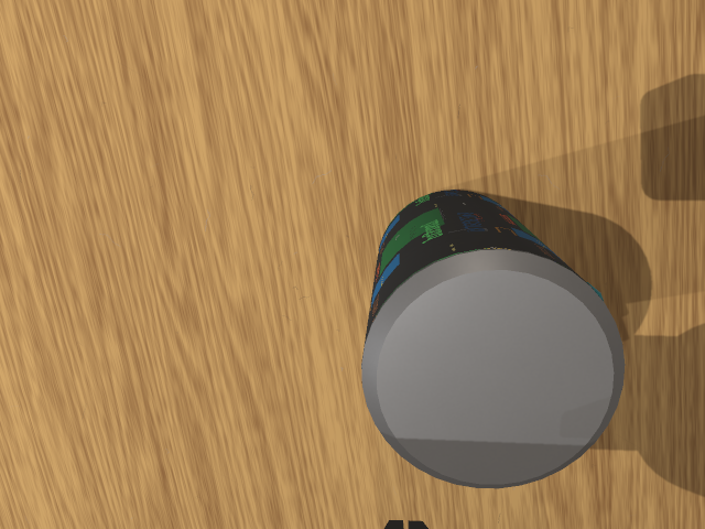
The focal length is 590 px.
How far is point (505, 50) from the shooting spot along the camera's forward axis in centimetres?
24.0

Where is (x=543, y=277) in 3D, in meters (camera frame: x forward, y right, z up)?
(0.139, 0.045, -0.003)

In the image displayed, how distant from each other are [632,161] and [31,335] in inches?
11.41

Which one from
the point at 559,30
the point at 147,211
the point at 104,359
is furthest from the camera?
the point at 104,359

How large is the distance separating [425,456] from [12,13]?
0.25 m

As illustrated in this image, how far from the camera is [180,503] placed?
0.31m

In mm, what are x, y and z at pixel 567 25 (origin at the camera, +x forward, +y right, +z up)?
(236, 86, 96)

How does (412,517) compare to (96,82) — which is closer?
(96,82)

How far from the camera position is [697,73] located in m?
0.24

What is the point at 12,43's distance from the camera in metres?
0.26

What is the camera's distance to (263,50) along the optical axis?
247mm

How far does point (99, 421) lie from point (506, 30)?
265 millimetres

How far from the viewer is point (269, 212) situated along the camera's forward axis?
0.26 m

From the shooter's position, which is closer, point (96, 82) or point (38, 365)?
point (96, 82)

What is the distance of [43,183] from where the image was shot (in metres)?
0.27

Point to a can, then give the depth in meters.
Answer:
[485,346], 0.144 meters

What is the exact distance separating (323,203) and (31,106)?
136mm

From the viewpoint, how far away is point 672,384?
0.27m
